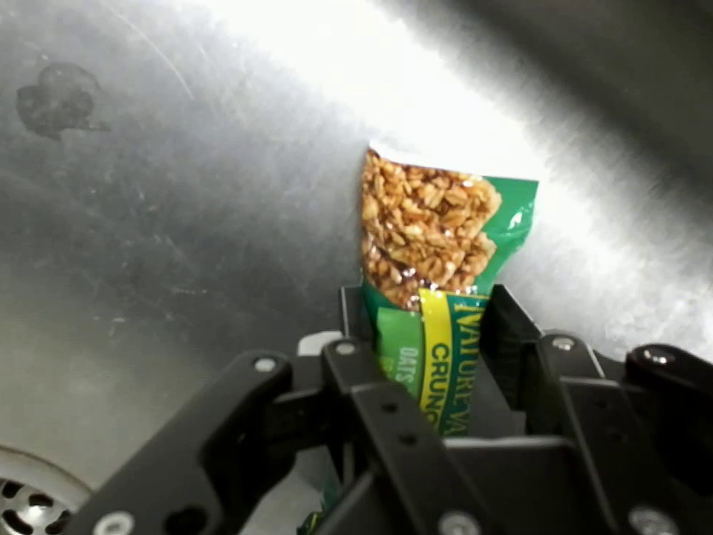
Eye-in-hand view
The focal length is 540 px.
Query: If I'm looking through this camera, how far away is the surface at column 404, row 420?
Result: 4 inches
Query: Say how far the surface at column 404, row 420 is from the surface at column 45, row 111.
Result: 5 inches
Query: Say the depth of the surface at column 676, row 195.
Result: 7 inches
Query: please estimate depth for the surface at column 7, row 237
Result: 6 inches
Query: Straight-line distance, the surface at column 676, row 195 to the surface at column 162, row 371?
Result: 7 inches
Query: What's the depth to the surface at column 641, row 207?
Result: 7 inches
Query: What's the depth to the surface at column 162, row 371?
Result: 7 inches
